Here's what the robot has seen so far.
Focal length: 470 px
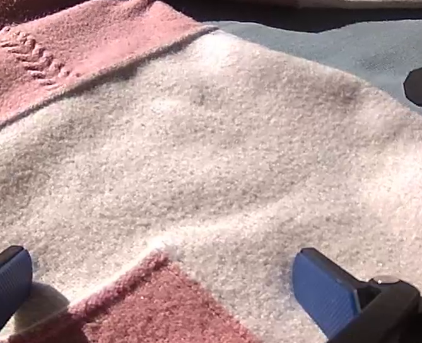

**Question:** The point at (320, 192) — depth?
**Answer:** approximately 7.6 inches

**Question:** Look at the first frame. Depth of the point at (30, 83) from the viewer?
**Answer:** approximately 9.3 inches

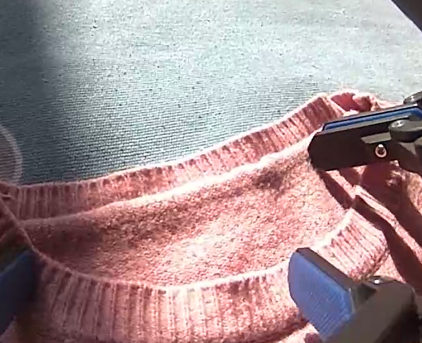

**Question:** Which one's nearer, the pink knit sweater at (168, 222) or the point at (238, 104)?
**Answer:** the pink knit sweater at (168, 222)

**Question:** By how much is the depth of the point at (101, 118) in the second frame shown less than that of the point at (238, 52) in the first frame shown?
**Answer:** 2.7 inches

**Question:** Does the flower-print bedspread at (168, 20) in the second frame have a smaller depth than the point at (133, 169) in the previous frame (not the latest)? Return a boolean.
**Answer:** false

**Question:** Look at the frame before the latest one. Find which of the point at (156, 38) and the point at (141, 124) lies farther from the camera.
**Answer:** the point at (156, 38)

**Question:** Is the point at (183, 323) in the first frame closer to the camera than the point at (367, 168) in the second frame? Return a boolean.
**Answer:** true

